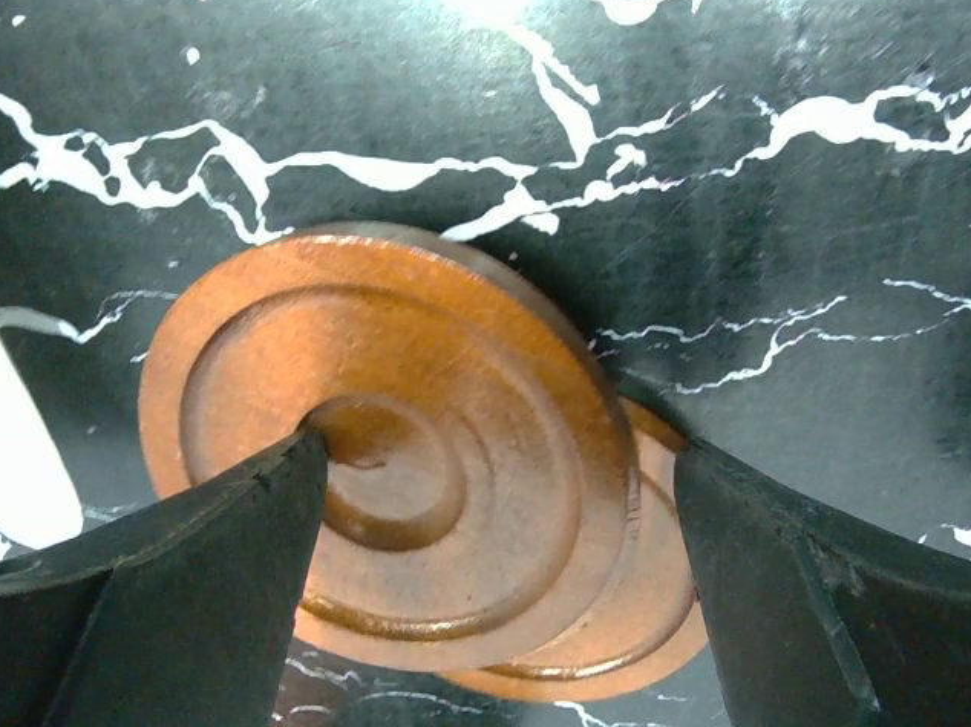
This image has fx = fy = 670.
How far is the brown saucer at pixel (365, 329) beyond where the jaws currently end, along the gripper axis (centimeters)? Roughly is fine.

1

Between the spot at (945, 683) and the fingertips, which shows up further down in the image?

the spot at (945, 683)

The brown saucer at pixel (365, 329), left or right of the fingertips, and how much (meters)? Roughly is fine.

left by 0.03

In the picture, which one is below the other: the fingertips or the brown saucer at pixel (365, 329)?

the fingertips

